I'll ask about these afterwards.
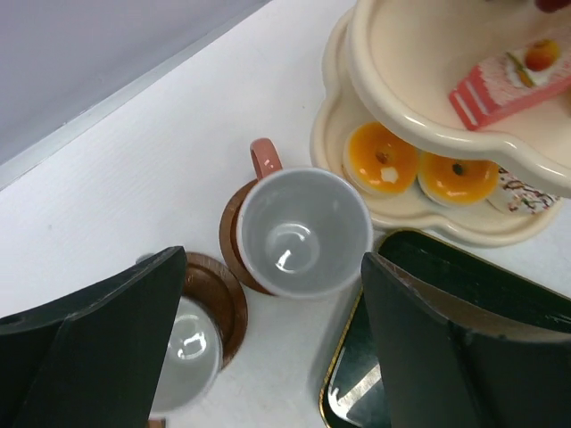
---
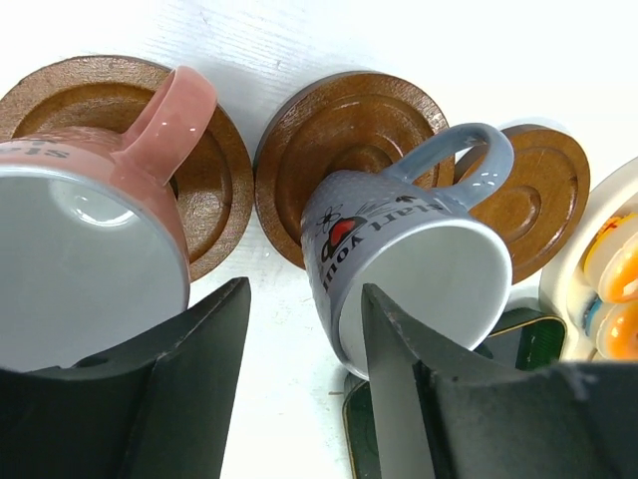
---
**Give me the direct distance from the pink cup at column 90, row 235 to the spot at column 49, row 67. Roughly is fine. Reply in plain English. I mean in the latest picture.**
3 inches

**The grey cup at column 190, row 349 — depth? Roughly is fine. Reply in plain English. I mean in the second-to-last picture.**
About 9 inches from the camera.

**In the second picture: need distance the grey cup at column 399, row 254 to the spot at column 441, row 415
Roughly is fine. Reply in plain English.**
About 5 inches, straight-line.

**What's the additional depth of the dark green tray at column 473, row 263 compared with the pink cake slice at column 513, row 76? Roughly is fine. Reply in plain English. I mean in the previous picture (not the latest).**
Close to 5 inches.

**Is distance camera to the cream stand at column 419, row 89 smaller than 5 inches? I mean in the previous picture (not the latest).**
No

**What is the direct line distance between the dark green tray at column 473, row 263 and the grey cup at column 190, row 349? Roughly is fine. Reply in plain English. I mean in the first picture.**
I'd say 10 inches.

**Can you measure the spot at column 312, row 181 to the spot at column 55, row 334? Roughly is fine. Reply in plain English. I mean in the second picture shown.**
Around 5 inches.

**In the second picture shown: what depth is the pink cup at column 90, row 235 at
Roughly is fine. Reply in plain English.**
The depth is 7 inches.

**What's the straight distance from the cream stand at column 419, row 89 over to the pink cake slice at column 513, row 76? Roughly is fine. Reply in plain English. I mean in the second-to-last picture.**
Best guess: 2 inches.

